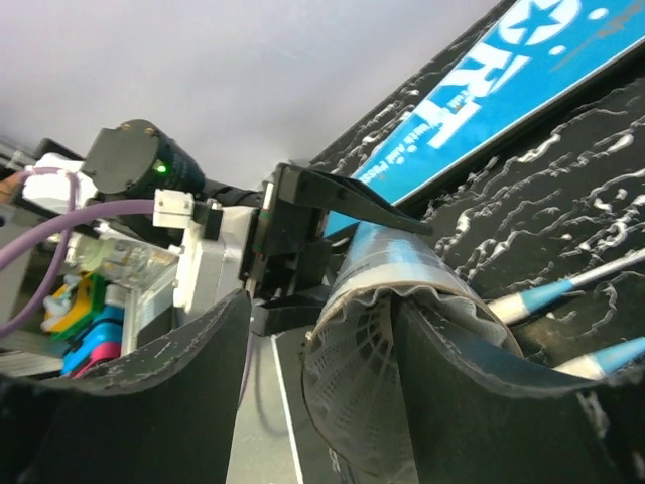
* **Euclidean distance the surface at (604, 50) to the surface at (101, 273):** 1.033 meters
* **the surface at (101, 273) depth:** 0.937 meters
* **range the surface at (540, 158) to the surface at (416, 339):** 0.464 meters
* **distance to the surface at (604, 50) minus distance to the surface at (194, 195):** 0.176 meters
* **nearer of the surface at (411, 210) and the surface at (416, 339):** the surface at (416, 339)
* **farther from viewpoint the surface at (540, 158) vs the surface at (88, 282):** the surface at (88, 282)
